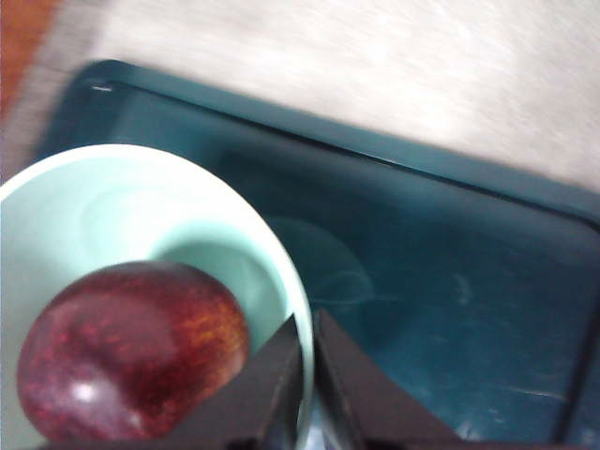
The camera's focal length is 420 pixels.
Is the camera more than 14in away from the bowl located at (95, 216)?
(a) No
(b) Yes
Answer: (a)
For this image, determine the depth of the spot at pixel (382, 75).
(a) 11.7in
(b) 4.3in
(c) 7.1in
(d) 19.2in
Answer: (c)
How far into the scene is the plum located at (132, 352), counting from the camera?
(a) 8.3in
(b) 4.5in
Answer: (b)
Compared with the spot at pixel (393, 400), is the spot at pixel (218, 156) closer to the camera?
(a) No
(b) Yes
Answer: (a)
